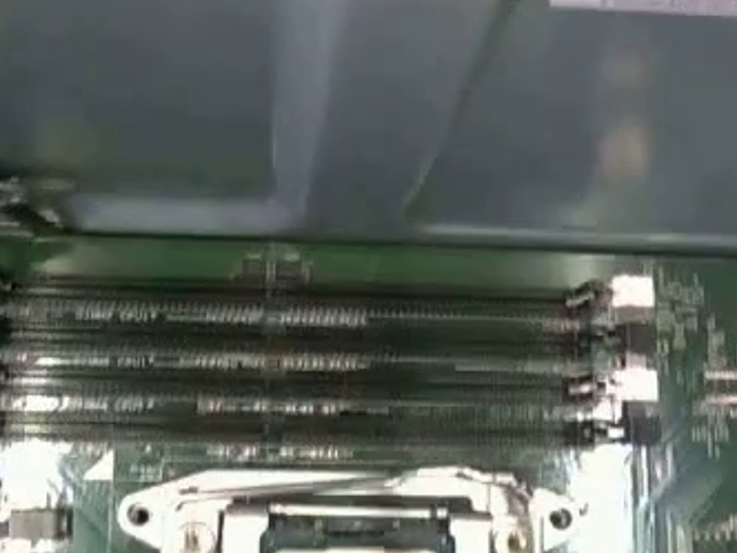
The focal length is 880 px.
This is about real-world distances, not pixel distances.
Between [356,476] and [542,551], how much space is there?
0.045 meters

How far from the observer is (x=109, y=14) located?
0.120m

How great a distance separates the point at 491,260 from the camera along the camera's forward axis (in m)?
0.209

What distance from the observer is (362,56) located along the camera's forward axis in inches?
4.99

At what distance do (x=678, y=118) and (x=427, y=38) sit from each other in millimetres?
49

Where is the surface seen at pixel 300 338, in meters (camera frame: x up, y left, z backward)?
(-0.014, 0.015, -0.200)

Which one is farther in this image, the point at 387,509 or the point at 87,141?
the point at 387,509

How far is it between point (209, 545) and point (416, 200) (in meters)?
0.085

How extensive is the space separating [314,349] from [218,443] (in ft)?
0.098

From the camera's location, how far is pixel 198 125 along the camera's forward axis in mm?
155

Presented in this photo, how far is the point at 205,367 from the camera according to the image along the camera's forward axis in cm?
19.6

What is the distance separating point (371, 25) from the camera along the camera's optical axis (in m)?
0.119

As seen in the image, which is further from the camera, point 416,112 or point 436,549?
point 436,549

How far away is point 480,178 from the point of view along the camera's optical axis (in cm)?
17.3

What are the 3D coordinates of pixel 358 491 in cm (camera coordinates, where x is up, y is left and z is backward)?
(-4.8, 0.2, -19.3)

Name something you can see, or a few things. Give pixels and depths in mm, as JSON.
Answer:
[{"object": "cpu cover", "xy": [331, 523], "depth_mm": 188}]

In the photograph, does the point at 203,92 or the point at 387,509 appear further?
the point at 387,509

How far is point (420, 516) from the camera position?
191 millimetres
